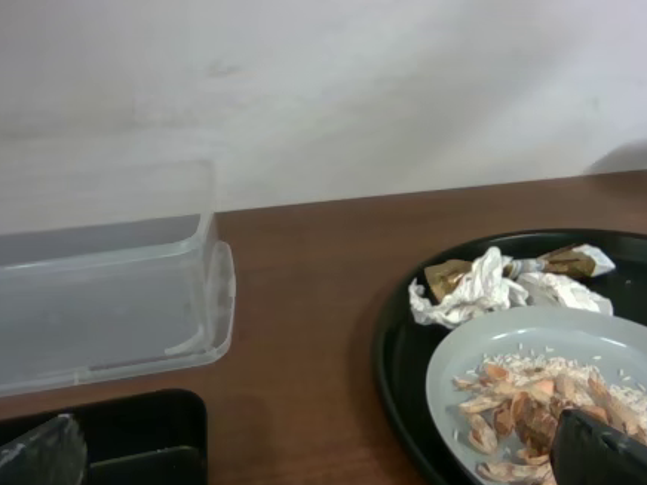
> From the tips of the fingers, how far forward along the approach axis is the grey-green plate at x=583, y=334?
22.1 cm.
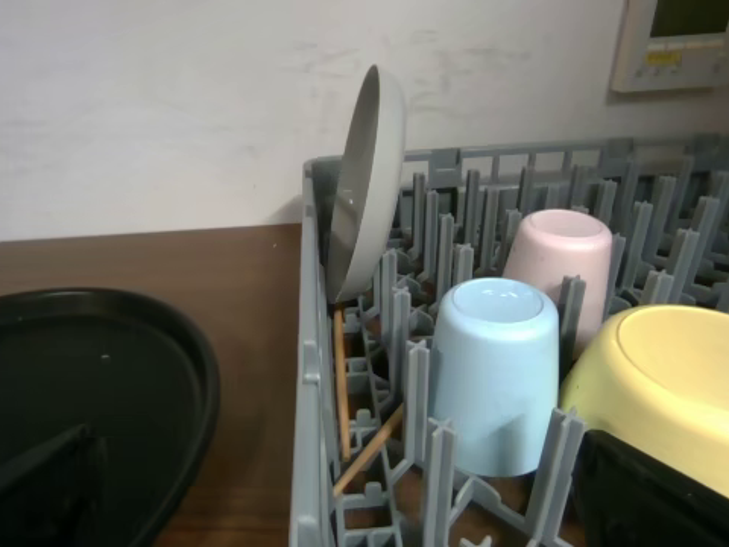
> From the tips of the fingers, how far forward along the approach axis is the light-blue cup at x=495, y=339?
12.3 cm.
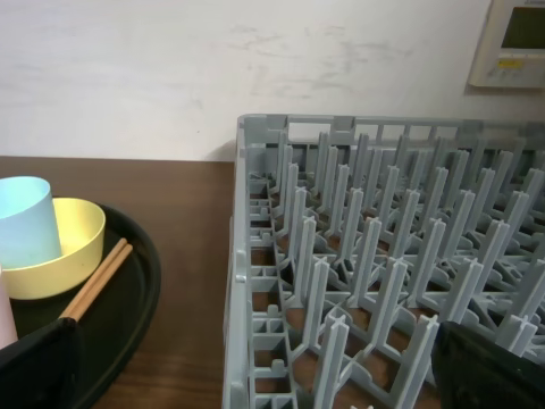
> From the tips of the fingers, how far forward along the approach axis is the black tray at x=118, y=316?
17.1 cm.
